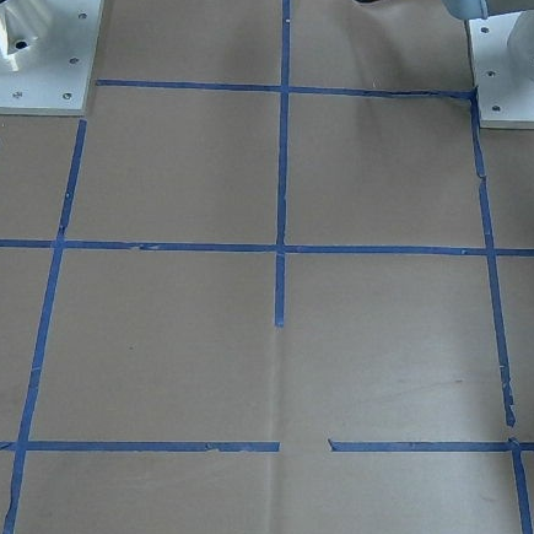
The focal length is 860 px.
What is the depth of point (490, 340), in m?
0.929
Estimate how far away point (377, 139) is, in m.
1.051
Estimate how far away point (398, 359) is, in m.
0.907
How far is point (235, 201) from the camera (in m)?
0.999
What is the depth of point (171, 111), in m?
1.062
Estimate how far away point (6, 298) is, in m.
0.922
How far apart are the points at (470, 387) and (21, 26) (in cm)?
69.6
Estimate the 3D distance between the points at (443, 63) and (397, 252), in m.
0.311
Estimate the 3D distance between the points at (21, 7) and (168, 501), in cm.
63.4
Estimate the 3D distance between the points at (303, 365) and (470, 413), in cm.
18.1
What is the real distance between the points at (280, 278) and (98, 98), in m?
0.350
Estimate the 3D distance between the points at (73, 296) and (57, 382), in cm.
10.6
